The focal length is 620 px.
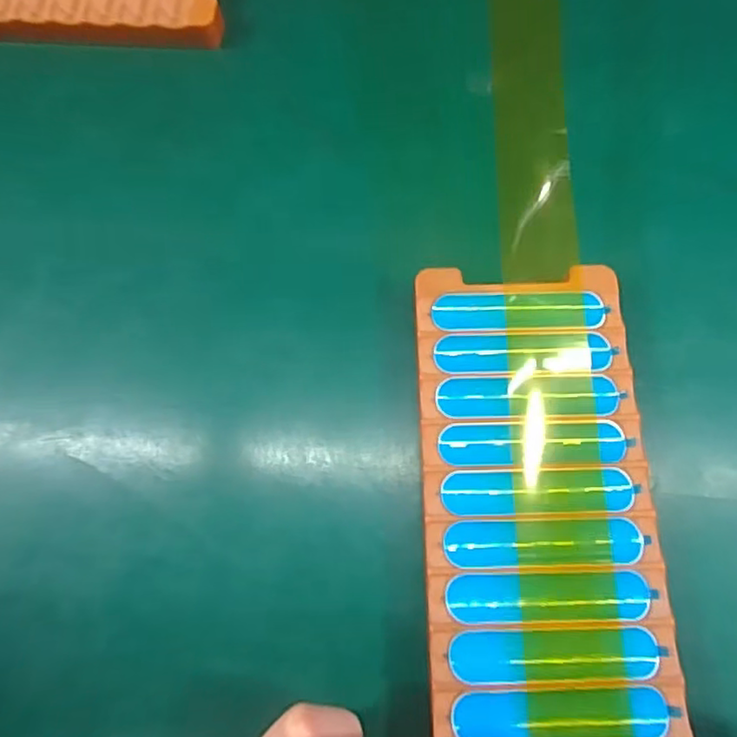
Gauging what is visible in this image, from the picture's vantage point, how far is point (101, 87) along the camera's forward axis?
0.899 ft

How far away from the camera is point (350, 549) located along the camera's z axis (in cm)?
21.5

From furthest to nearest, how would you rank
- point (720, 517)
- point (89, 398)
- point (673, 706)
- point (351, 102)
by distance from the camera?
point (351, 102) > point (89, 398) > point (720, 517) > point (673, 706)

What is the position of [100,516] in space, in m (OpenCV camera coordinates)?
(-0.092, 0.050, 0.222)

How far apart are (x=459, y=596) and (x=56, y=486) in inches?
5.63

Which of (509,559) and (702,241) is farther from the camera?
(702,241)

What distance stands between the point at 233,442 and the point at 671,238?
0.620 feet

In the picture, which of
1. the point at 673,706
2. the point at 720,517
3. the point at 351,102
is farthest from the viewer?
the point at 351,102

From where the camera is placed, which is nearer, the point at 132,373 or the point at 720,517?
the point at 720,517

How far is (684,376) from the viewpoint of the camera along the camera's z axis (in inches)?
8.89

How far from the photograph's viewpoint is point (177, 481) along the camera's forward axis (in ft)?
0.741

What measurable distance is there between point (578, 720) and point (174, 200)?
0.233 meters

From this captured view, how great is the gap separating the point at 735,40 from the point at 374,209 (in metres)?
0.185

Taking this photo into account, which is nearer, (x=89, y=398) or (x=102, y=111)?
(x=89, y=398)

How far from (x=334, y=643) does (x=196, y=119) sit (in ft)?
0.713

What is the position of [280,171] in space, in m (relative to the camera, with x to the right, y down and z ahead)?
(-0.037, -0.084, 0.255)

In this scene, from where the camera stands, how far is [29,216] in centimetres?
25.2

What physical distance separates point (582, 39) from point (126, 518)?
0.275m

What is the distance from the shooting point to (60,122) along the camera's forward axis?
10.58 inches

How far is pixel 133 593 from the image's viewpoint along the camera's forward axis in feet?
0.705

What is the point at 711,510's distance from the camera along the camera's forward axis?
0.215m

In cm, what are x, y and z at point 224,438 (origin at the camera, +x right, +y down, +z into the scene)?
(-5.2, 2.4, 23.0)

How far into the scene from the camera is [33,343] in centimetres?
24.1
